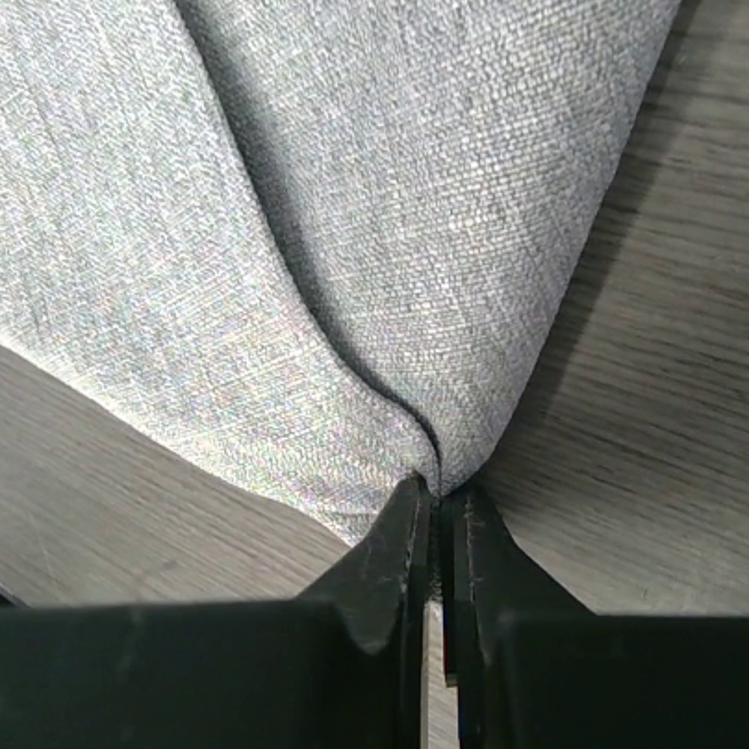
The cloth near x=279, y=210 is located 6.5 centimetres from the end effector's fingertips.
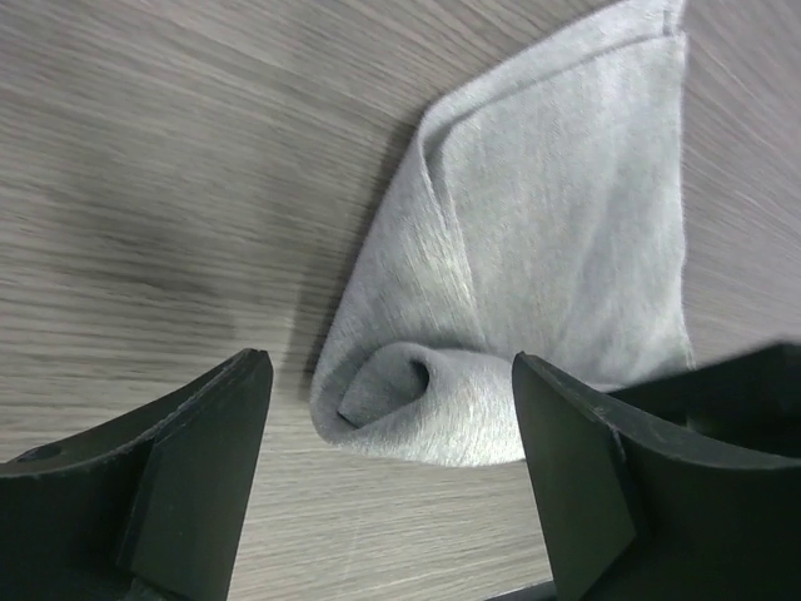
The cloth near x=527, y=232 is located 10.4 centimetres from the end effector's fingertips.
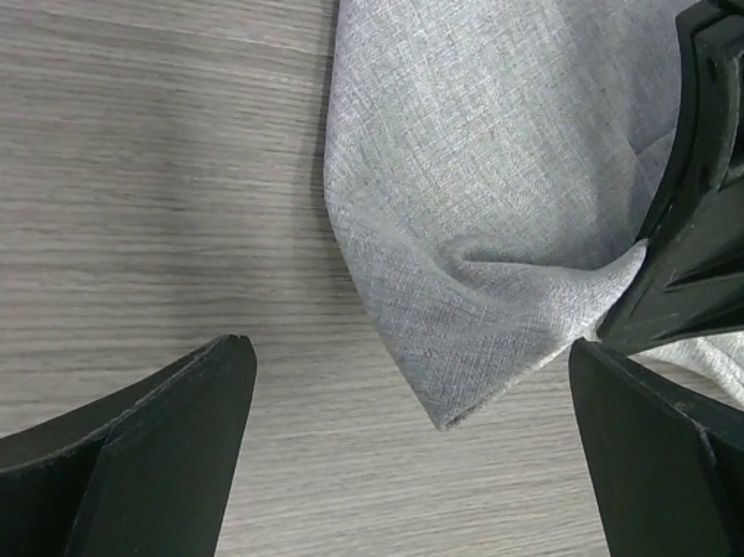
The cloth near x=505, y=84 is located 11.6 centimetres from the end effector's fingertips.
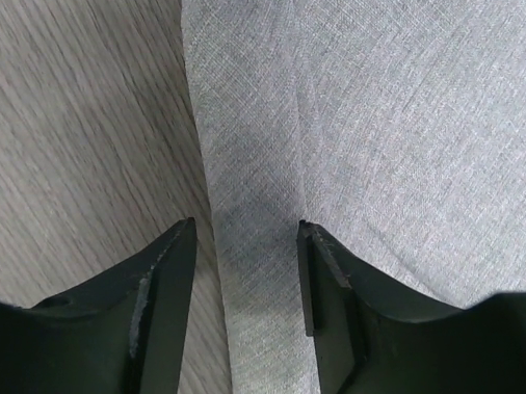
The cloth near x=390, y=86 is located 9.8 centimetres from the end effector's fingertips.
